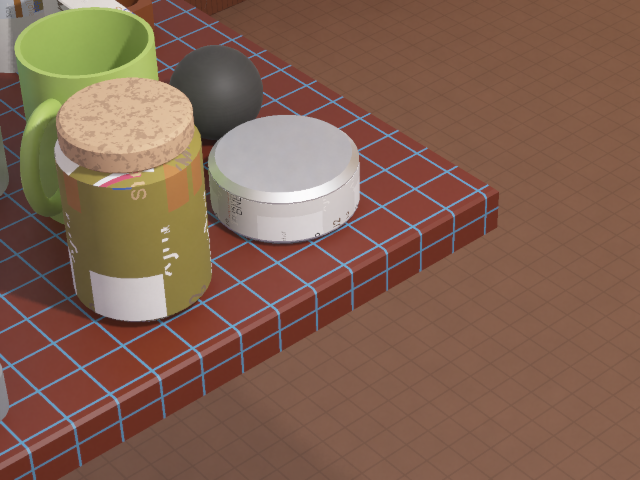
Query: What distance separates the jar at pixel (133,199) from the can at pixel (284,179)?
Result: 11.9 centimetres.
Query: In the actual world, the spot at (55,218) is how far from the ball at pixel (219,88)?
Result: 12.1 centimetres.
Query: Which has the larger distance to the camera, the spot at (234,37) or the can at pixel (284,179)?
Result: The spot at (234,37).
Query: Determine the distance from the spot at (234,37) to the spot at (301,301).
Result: 27.8 centimetres.
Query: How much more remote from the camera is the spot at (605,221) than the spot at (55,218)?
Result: 109.7 centimetres.
